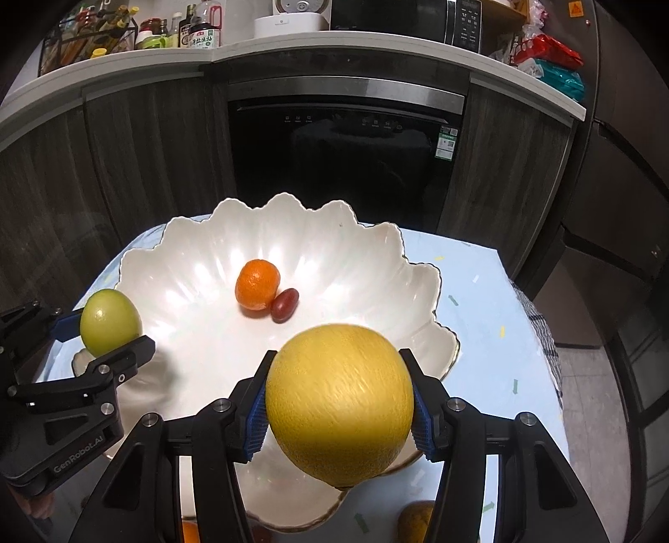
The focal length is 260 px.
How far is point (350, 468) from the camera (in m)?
0.065
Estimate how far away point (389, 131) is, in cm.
51.9
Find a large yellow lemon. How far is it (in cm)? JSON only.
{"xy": [340, 402], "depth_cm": 6.8}
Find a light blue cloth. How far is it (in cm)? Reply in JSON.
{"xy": [480, 301], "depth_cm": 25.3}
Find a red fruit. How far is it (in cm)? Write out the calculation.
Position in the image: (284, 304)
Opposite edges: (271, 318), (298, 292)
Size in the image = sqrt((298 - 271)^2 + (318 - 292)^2) = 37 px
Physical size ≈ 3.3 cm
Depth = focal length * physical size / size in the image = 260 * 3.3 / 37 = 23.2 cm
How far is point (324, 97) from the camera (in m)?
0.481
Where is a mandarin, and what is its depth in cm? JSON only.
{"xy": [256, 284], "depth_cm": 20.4}
